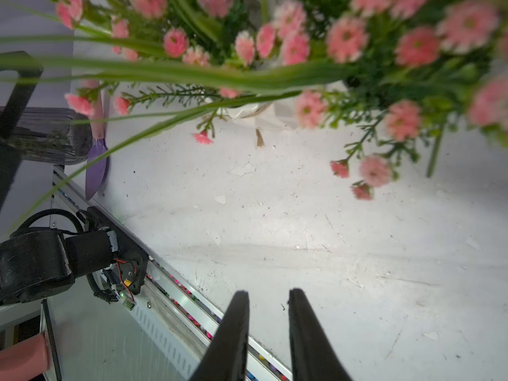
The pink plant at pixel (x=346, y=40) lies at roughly 60 mm from the camera.
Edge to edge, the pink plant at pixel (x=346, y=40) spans 11 mm.
